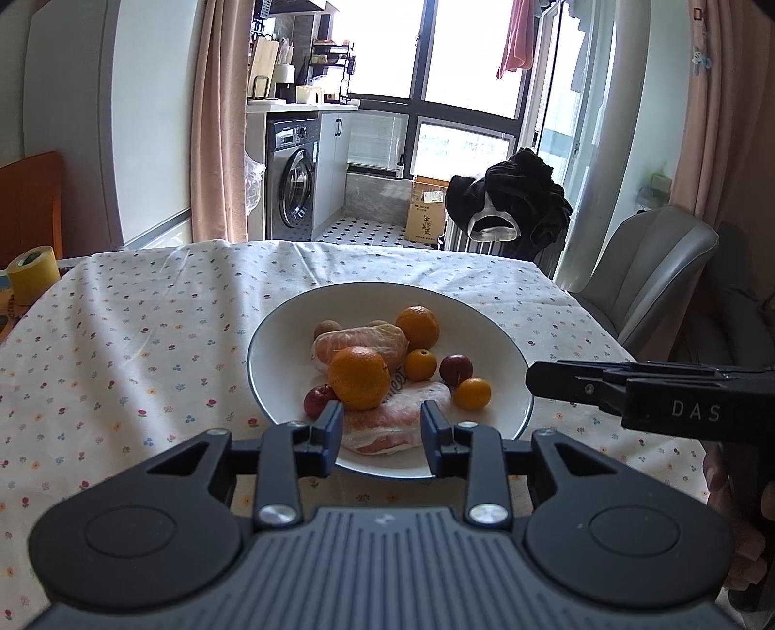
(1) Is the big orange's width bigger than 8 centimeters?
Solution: No
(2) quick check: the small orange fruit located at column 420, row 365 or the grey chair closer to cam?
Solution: The small orange fruit
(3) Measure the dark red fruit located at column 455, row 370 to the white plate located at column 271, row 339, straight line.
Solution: 13.8 centimeters
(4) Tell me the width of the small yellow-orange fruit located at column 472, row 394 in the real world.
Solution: 2.8 centimeters
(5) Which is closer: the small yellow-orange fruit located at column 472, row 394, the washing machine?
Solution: The small yellow-orange fruit
